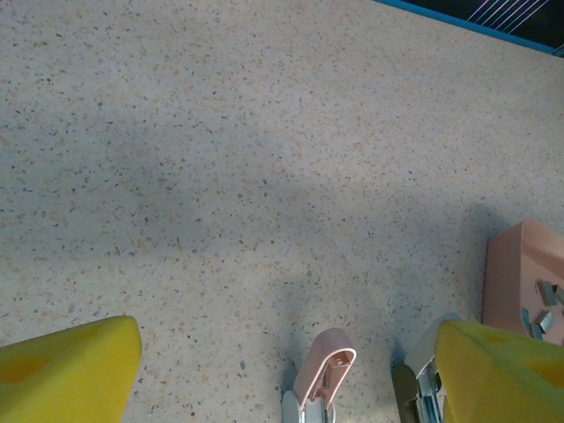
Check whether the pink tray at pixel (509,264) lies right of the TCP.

yes

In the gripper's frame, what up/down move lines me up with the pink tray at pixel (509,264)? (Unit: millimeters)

122 millimeters down

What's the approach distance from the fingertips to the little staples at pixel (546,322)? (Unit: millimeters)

about 206 millimeters

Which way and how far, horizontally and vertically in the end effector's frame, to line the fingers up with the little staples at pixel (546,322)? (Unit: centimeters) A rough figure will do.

28 centimeters to the right and 20 centimeters down

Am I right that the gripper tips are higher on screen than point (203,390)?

yes

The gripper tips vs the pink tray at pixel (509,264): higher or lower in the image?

lower

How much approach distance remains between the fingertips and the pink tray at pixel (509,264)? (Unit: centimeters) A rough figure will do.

about 21 centimeters

